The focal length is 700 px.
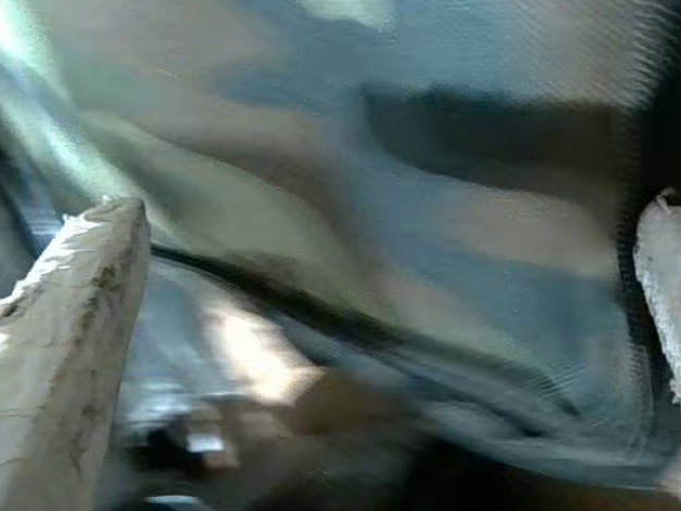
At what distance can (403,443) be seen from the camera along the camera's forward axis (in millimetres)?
468

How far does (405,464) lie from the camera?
45.5cm

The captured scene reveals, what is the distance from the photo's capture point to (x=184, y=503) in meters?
0.445

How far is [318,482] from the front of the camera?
449 millimetres
